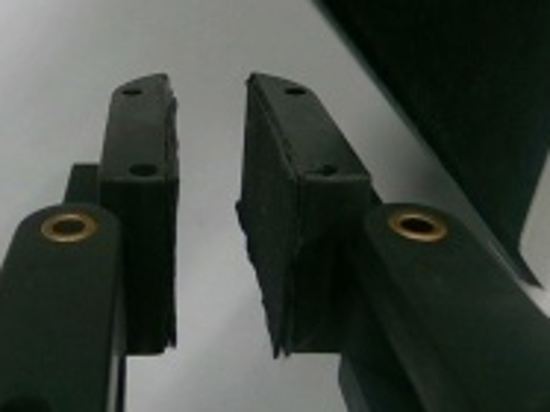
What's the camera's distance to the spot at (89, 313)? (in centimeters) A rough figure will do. Its depth is about 6 centimeters.
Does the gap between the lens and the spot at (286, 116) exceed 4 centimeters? yes
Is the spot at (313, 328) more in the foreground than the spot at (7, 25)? yes
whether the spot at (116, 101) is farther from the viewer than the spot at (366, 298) yes
